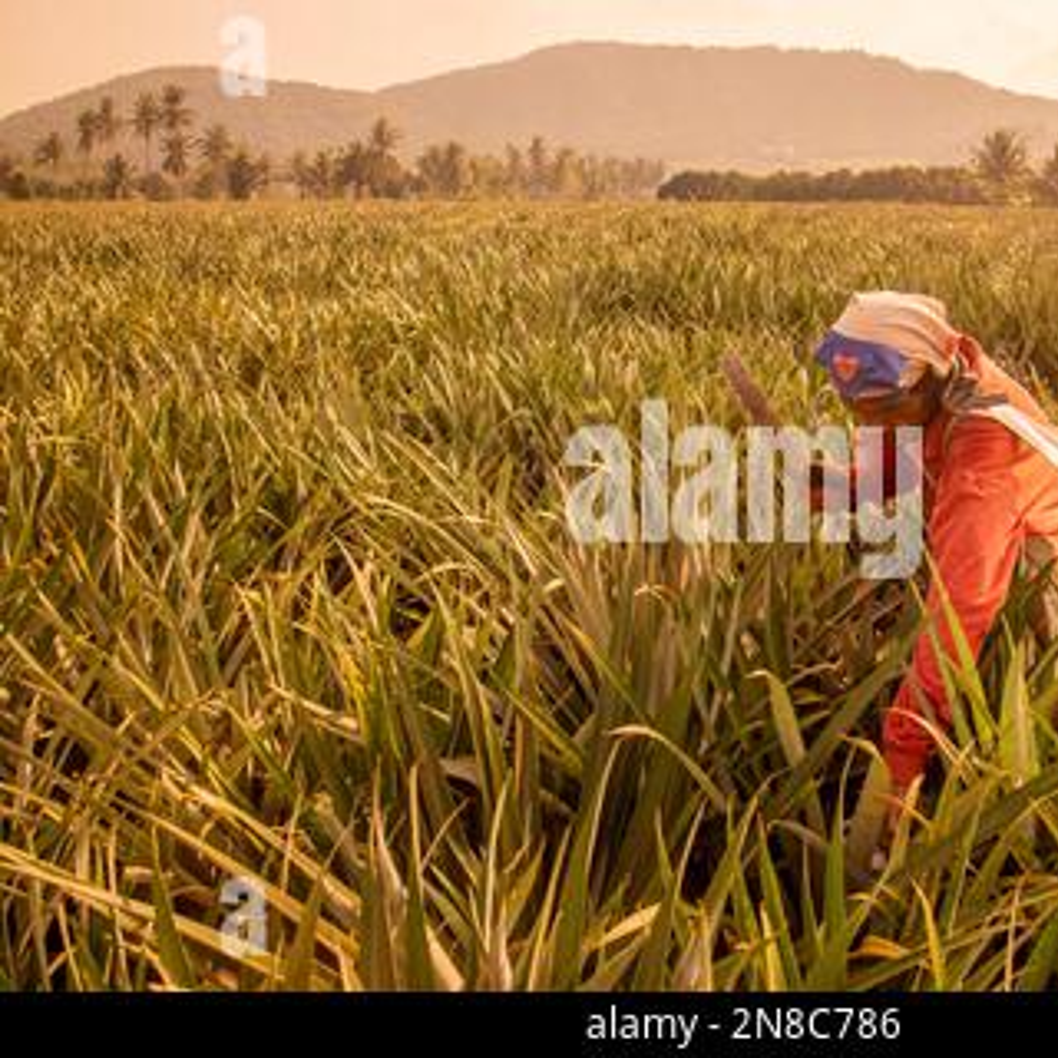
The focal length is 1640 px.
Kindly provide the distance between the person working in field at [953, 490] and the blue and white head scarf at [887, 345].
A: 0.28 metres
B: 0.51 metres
A: 0.28 metres

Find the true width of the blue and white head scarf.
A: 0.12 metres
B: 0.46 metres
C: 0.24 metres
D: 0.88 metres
C: 0.24 metres

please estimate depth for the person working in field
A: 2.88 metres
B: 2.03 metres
A: 2.88 metres

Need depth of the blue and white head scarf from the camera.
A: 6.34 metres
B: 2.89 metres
B: 2.89 metres

